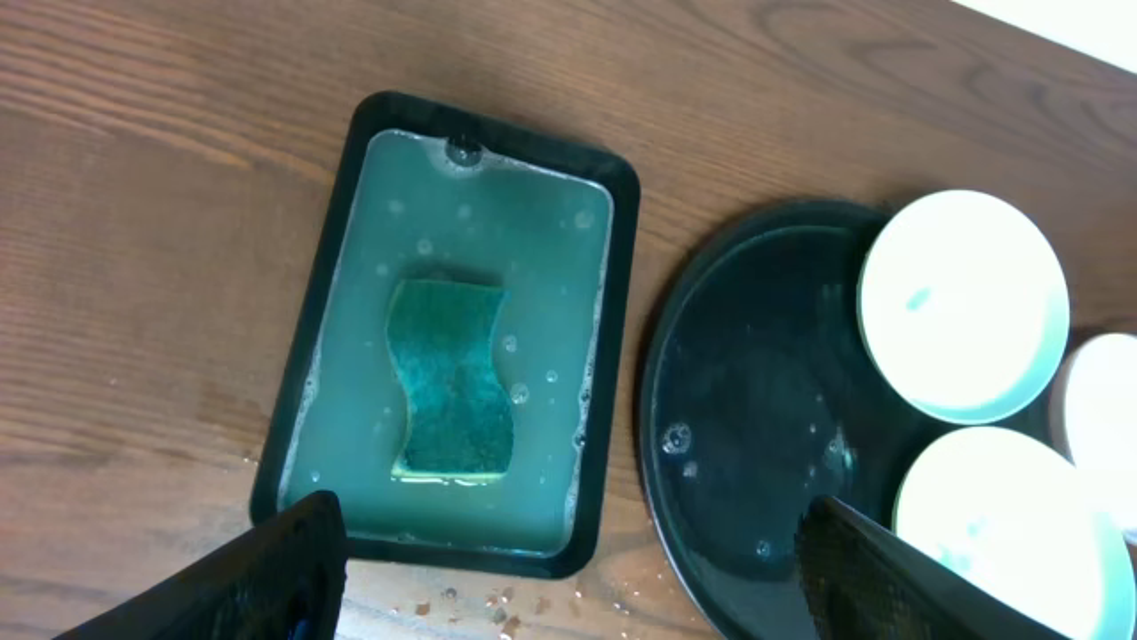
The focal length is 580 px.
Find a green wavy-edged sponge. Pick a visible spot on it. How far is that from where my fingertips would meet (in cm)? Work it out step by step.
Where the fingertips would meet: at (567, 525), depth ≈ 9.5 cm
Green wavy-edged sponge: at (450, 377), depth ≈ 34.5 cm
Forward = object depth − fingertip depth = 34.5 − 9.5 = 25.0 cm
Right of the fingertips ≈ -7.2 cm
Down from the fingertips ≈ 0.0 cm
Straight-line distance = √(forward² + right² + down²) = √(25.0² + (-7.2)² + 0.0²) = 26.0 cm
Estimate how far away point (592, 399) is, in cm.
38.8
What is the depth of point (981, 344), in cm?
48.5
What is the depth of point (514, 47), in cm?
43.9
